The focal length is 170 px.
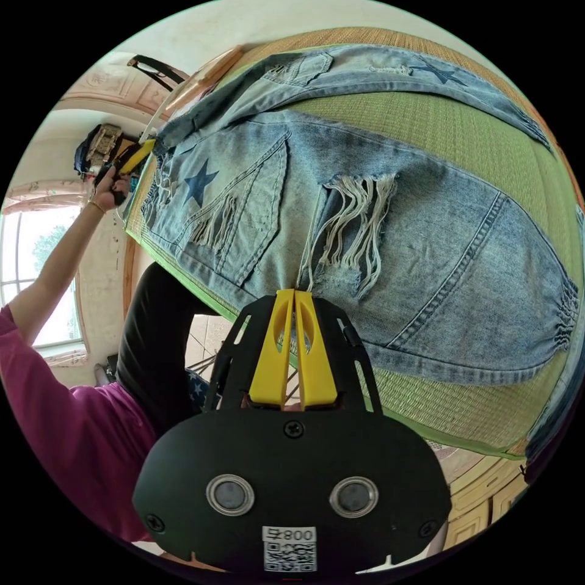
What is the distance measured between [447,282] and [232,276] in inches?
8.86

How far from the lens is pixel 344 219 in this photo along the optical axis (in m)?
0.140

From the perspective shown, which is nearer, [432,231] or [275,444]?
[275,444]

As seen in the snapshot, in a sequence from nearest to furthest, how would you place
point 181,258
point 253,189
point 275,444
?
point 275,444 → point 253,189 → point 181,258

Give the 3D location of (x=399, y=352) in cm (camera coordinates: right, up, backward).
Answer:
(9.3, -5.1, -12.7)

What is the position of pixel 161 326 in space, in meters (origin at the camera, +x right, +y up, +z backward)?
(-0.261, -0.065, -0.280)

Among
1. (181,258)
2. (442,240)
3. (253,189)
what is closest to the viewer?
(442,240)

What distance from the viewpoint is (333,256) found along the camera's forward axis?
0.149m

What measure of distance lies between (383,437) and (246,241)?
210mm

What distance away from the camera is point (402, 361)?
0.126 metres

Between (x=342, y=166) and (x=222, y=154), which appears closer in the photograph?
(x=342, y=166)

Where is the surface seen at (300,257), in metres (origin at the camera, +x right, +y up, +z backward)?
(0.008, 0.033, -0.162)

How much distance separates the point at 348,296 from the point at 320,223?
71 mm

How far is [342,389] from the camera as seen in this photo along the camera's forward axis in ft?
0.197

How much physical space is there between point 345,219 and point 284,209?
68 millimetres

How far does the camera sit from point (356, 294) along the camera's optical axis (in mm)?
140

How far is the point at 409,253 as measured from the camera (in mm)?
120

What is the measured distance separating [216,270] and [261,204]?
0.344 feet

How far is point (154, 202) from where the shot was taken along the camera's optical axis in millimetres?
332

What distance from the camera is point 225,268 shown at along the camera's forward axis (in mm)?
212

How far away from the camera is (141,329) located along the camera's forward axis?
254mm

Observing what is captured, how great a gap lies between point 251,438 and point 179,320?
35.6cm

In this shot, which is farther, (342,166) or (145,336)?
(145,336)
